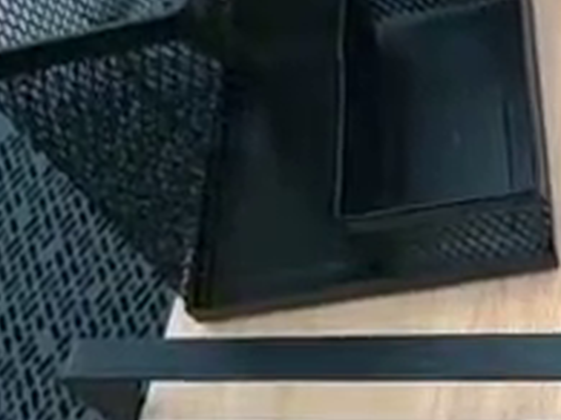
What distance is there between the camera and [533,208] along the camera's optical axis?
0.228 metres

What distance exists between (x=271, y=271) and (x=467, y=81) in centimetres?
8.3

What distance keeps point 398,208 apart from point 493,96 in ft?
0.151

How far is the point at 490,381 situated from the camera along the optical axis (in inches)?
8.43

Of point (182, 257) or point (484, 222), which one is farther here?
point (182, 257)

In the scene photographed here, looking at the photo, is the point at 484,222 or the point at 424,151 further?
the point at 424,151

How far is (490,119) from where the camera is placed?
10.69 inches

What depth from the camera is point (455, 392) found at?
22.0cm

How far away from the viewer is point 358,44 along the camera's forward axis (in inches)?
11.93

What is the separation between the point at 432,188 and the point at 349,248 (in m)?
0.031

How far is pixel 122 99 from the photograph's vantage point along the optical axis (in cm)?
23.0

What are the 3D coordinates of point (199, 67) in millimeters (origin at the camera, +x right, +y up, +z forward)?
(-16, 32, 225)

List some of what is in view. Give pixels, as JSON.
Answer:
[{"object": "black mesh organizer", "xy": [306, 56]}]

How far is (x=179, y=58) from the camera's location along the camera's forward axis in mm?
222

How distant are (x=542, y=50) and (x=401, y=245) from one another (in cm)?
8.4

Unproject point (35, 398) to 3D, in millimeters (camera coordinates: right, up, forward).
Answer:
(-160, -129, 680)

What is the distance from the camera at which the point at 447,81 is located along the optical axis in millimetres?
287
